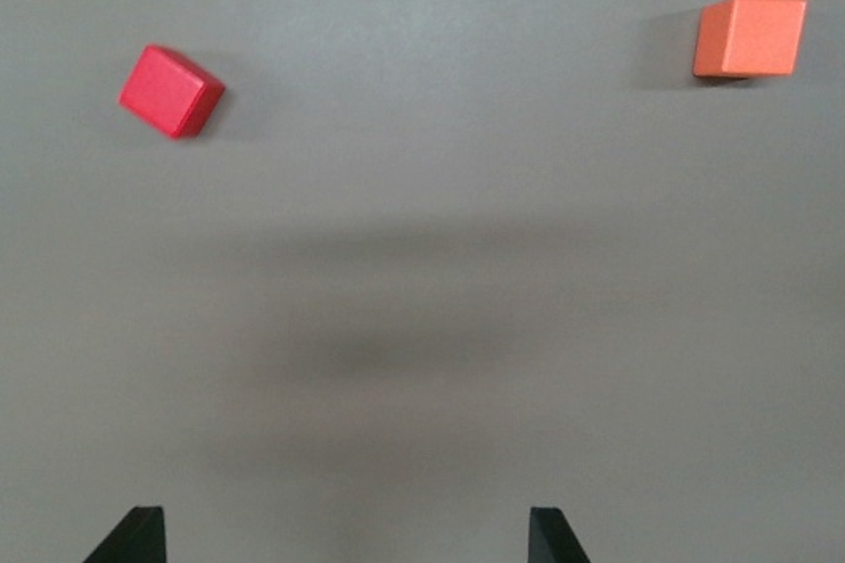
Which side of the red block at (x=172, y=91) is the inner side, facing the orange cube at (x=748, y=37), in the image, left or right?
right
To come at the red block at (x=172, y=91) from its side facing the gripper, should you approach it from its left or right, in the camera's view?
right
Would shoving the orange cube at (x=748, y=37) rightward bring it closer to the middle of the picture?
no
